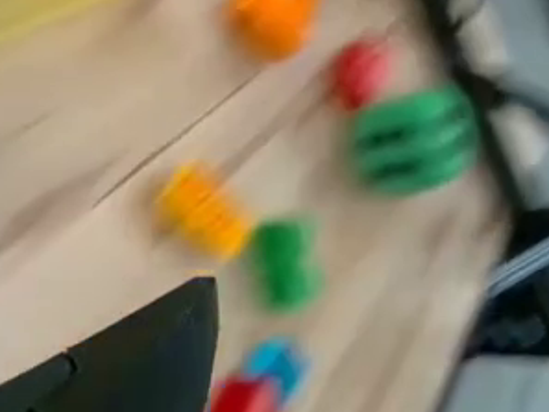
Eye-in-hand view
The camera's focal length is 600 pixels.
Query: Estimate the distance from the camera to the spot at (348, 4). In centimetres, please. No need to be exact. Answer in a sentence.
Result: From the lens, the spot at (348, 4) is about 56 cm away.
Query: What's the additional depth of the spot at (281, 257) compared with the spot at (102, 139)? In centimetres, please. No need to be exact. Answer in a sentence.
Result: The spot at (281, 257) is farther from the camera than the spot at (102, 139) by 6 cm.
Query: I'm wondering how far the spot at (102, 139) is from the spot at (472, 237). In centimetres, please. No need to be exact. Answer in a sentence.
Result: Taking depth into account, the spot at (472, 237) and the spot at (102, 139) are 46 cm apart.
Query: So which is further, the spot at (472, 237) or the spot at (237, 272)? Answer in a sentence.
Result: Of the pair the spot at (472, 237) and the spot at (237, 272), the one farther out is the spot at (472, 237).
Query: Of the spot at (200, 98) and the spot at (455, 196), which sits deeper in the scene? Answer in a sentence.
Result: Of the pair the spot at (200, 98) and the spot at (455, 196), the one farther out is the spot at (455, 196).
